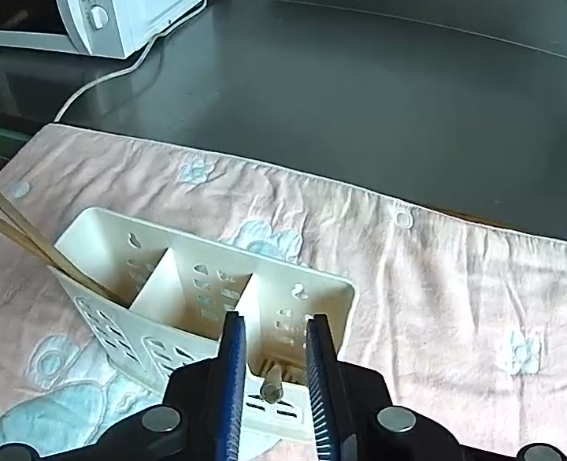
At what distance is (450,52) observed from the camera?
78.6 cm

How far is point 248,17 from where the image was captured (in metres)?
0.883

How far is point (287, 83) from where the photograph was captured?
0.713m

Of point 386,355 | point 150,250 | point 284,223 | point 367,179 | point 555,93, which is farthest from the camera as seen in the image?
point 555,93

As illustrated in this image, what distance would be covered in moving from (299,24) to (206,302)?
675 millimetres

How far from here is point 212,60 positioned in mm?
768

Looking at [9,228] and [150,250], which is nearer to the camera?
[9,228]

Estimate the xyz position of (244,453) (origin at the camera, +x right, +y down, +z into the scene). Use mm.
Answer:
(-29, 174, 349)

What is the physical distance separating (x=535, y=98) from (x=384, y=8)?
0.363m

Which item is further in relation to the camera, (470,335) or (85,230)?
(470,335)

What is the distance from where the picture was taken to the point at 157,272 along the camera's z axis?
1.039ft

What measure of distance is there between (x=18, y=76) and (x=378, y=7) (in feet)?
2.357

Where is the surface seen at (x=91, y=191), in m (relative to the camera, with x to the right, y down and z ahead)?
(-0.227, -0.044, 0.542)

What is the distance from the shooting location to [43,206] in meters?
0.529

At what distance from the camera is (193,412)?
0.275 feet

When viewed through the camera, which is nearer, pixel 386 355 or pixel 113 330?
pixel 113 330

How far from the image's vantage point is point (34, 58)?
82.4 cm

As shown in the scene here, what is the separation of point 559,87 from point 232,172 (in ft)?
1.949

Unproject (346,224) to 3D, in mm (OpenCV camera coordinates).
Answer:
(66, -5, 502)

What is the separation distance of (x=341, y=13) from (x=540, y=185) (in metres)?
0.550

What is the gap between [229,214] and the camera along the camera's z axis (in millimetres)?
516

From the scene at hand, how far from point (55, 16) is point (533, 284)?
0.846 metres

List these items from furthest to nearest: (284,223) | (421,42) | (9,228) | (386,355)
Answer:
(421,42), (284,223), (386,355), (9,228)
